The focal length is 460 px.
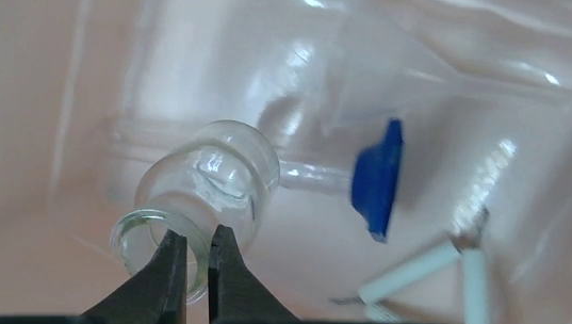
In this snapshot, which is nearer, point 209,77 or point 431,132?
point 431,132

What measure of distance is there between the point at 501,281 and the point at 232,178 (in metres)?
0.146

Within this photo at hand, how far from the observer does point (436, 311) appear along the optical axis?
249 mm

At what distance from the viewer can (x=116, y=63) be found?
0.252 m

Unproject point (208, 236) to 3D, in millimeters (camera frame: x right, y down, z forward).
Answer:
(-23, 21, 130)

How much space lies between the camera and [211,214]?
0.160 m

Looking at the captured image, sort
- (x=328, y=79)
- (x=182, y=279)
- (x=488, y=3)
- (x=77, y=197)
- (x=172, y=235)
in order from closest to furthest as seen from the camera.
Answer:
(x=182, y=279), (x=172, y=235), (x=488, y=3), (x=328, y=79), (x=77, y=197)

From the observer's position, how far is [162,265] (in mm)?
100

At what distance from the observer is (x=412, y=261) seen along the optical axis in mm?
243

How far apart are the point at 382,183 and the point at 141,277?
0.146 m

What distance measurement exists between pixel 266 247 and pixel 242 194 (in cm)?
9.6

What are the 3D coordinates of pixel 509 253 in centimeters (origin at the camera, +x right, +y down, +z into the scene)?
(10.5, 4.4, 23.2)

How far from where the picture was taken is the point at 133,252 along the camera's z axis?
14.4 cm

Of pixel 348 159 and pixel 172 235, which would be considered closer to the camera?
pixel 172 235

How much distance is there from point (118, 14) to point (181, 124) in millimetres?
68

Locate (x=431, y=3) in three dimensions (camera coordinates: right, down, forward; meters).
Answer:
(0.064, -0.070, 0.216)

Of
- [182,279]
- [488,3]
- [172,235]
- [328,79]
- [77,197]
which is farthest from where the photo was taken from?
[77,197]

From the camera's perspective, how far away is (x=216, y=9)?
0.794ft

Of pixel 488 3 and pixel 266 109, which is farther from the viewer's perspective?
pixel 266 109

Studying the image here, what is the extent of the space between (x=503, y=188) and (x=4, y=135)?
0.773 feet

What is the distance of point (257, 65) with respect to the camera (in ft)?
0.796

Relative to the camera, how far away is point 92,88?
245mm

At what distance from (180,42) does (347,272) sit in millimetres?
157
